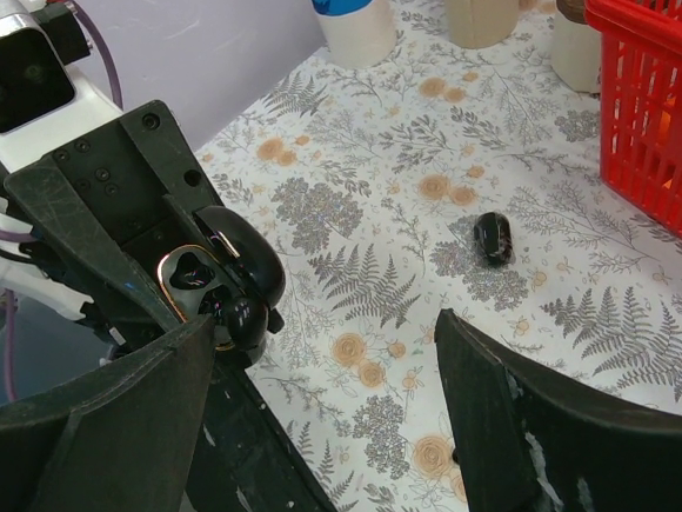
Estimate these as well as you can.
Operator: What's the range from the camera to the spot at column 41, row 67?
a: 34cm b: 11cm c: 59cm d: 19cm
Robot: d
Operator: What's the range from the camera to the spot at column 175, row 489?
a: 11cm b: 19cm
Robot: a
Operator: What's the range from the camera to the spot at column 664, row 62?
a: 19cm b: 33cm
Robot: b
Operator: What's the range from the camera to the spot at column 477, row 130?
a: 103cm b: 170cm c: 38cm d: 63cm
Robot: d
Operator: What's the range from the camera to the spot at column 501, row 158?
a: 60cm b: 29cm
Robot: a
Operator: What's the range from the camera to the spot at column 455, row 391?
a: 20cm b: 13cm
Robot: b
